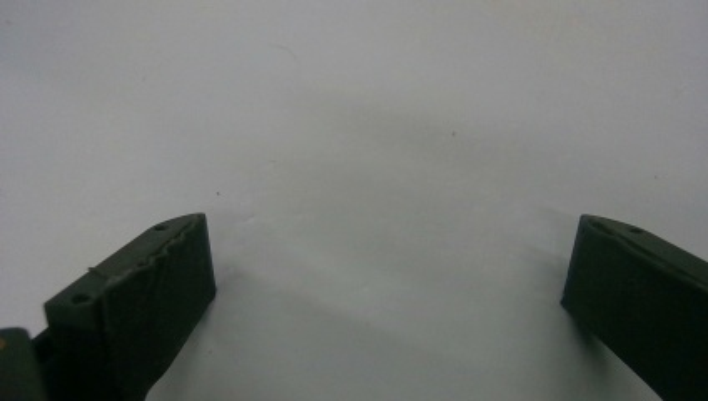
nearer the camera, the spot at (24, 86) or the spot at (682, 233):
the spot at (682, 233)
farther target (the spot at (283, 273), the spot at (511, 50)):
the spot at (511, 50)
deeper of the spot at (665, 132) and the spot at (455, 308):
the spot at (665, 132)
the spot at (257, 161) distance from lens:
11.5 cm
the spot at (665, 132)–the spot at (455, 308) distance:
9.5 cm
